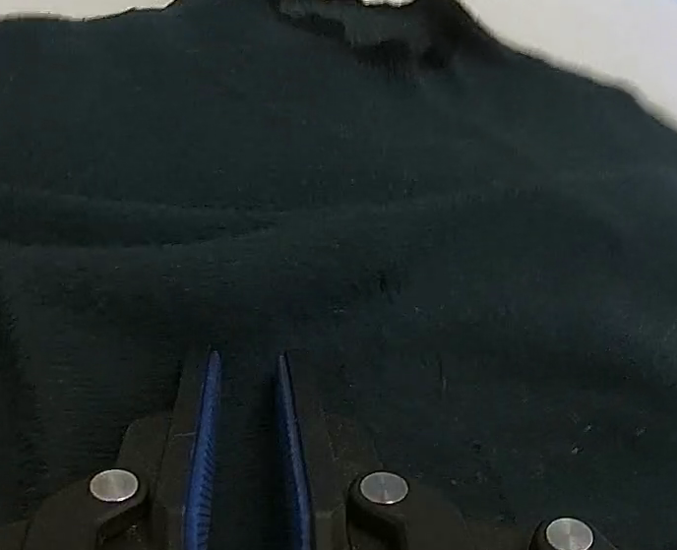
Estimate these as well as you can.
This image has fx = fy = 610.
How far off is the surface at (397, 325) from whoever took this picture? Depth: 13.7 centimeters.
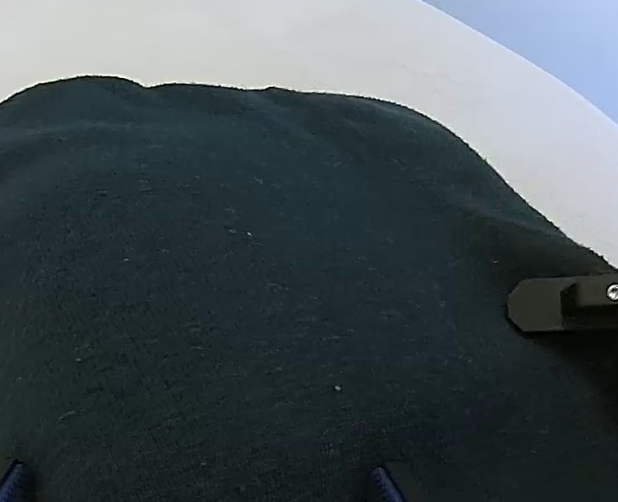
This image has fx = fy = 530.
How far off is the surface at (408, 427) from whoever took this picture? Depth: 13.3 centimeters.
